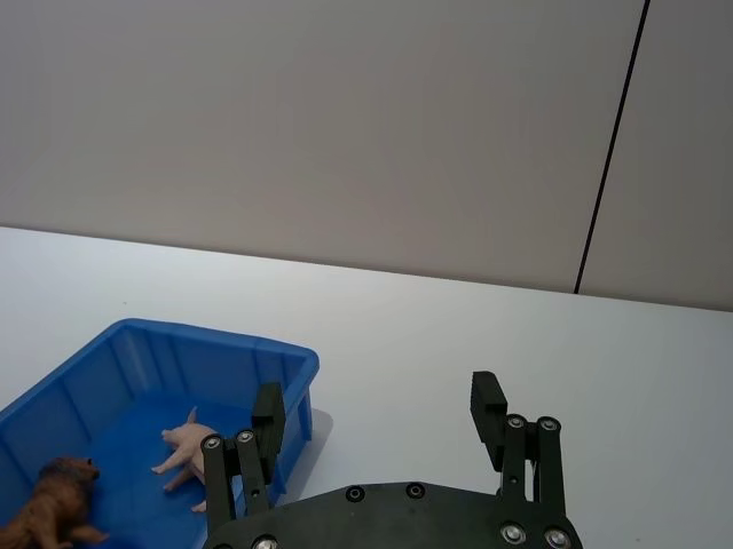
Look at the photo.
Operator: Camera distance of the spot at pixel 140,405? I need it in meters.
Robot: Somewhere near 0.376 m.
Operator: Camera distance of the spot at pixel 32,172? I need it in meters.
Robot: Somewhere near 0.643 m.
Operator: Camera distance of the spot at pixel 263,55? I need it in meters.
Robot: Somewhere near 0.482 m.
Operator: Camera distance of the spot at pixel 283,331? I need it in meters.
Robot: Somewhere near 0.470 m.
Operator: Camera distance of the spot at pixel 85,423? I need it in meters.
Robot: Somewhere near 0.335 m.
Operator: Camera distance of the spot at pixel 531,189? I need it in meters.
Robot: Somewhere near 0.481 m.
